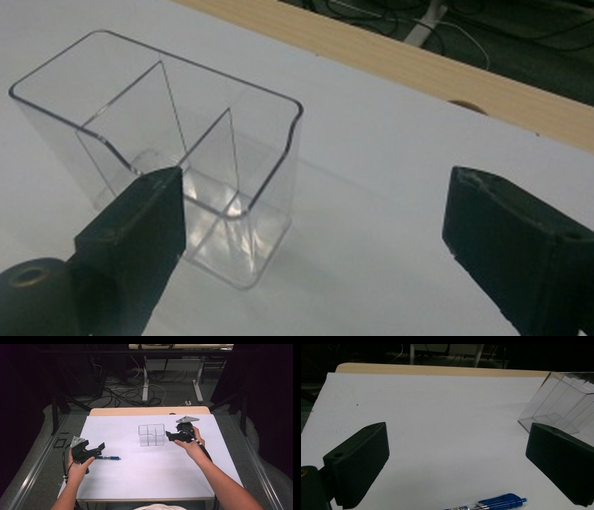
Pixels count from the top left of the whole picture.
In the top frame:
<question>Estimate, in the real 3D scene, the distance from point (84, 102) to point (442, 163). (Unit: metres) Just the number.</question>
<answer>0.245</answer>
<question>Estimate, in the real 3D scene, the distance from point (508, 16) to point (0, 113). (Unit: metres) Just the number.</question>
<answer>1.807</answer>
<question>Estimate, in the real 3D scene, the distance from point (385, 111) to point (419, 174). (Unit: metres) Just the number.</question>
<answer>0.067</answer>
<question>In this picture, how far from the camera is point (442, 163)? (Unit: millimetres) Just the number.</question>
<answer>284</answer>
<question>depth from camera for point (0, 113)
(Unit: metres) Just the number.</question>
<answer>0.293</answer>
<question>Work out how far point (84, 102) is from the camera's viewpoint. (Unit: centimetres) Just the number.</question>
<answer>20.0</answer>
